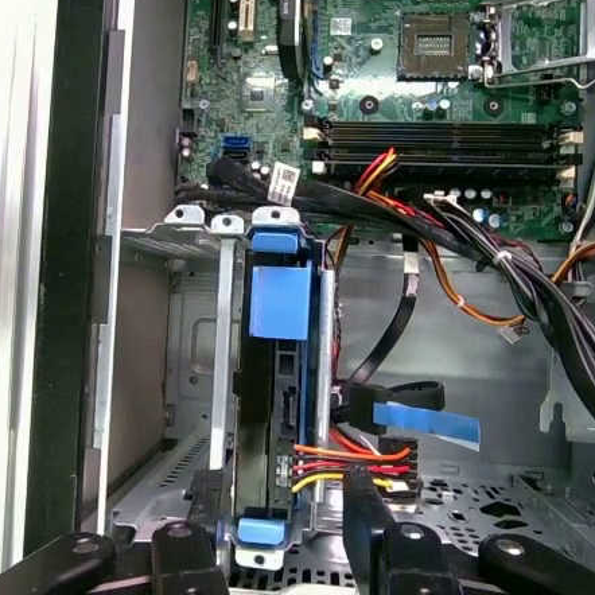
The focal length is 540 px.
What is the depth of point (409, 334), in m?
0.342
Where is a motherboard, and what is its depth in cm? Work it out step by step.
Pixel: (331, 57)
Edges: (184, 81), (579, 95)
Size in pixels = √((579 − 184)² + (95 − 81)²) = 395 px
Real size ≈ 24.4 cm
Distance = focal length × real size / size in pixels = 540 × 24.4 / 395 = 33.4 cm
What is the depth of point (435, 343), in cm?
34.0
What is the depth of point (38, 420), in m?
0.186
